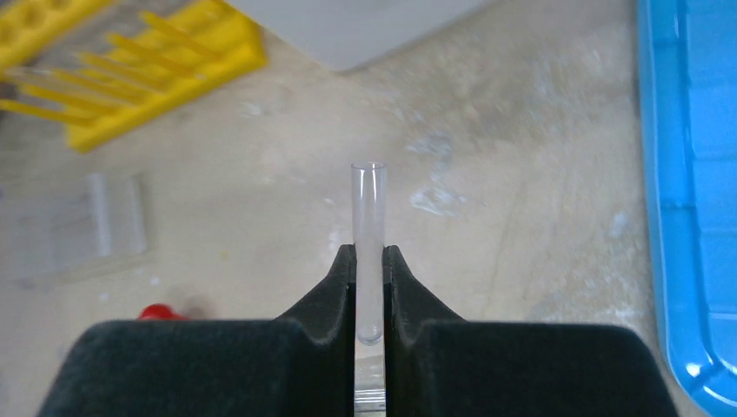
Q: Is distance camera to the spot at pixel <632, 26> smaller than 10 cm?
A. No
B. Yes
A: A.
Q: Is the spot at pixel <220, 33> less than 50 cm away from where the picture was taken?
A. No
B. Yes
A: B.
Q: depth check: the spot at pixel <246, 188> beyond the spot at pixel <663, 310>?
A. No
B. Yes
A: B.
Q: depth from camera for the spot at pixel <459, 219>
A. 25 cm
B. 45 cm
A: A.
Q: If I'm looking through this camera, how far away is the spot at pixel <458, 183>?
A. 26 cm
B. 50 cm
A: A.
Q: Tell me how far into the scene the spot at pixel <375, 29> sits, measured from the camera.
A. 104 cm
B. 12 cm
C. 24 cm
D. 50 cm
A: C.
